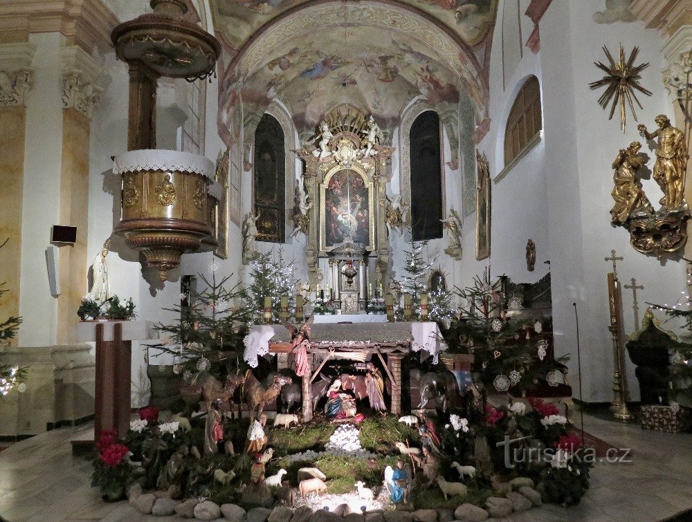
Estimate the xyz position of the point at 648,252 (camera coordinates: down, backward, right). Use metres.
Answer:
(-0.11, -7.35, 4.15)

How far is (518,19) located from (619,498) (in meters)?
10.1

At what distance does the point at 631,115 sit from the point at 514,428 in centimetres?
535

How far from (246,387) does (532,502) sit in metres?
3.02

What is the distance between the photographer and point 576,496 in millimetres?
3779

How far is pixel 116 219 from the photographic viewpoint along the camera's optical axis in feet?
25.6

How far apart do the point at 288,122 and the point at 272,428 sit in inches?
603

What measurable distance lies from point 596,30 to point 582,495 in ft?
22.3

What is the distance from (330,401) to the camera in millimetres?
5895

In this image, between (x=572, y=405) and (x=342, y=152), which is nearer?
(x=572, y=405)

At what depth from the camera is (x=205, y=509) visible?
145 inches

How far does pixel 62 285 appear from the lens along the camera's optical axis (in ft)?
23.0

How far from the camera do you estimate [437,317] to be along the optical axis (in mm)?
7961

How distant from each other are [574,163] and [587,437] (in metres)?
3.97

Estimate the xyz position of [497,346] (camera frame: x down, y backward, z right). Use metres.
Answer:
(0.89, -5.60, 1.59)

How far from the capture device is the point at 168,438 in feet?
14.6

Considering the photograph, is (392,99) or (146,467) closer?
(146,467)

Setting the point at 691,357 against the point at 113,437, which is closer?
the point at 113,437

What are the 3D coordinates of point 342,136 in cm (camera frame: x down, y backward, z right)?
(-437, -1880, -13)

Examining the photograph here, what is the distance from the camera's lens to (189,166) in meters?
6.83

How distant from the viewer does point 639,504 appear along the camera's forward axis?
3795 millimetres

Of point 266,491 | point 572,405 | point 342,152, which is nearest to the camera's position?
point 266,491

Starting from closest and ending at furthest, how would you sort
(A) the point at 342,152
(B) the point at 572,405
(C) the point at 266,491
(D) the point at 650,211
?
1. (C) the point at 266,491
2. (B) the point at 572,405
3. (D) the point at 650,211
4. (A) the point at 342,152
